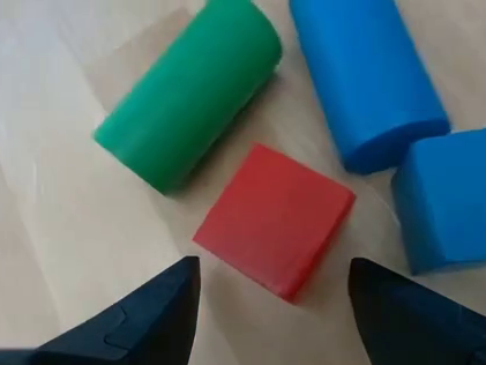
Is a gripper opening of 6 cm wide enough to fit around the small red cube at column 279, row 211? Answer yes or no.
Yes.
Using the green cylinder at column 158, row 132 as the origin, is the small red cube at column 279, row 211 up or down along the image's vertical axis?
Down.
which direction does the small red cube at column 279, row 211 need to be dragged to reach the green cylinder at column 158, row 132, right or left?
Left.
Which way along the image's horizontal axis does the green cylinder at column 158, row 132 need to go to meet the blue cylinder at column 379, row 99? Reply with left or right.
Right.
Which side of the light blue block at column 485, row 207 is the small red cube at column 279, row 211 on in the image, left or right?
Left.
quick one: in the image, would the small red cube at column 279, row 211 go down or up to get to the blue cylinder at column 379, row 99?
Up.
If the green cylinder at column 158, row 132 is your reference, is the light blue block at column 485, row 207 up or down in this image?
Down.
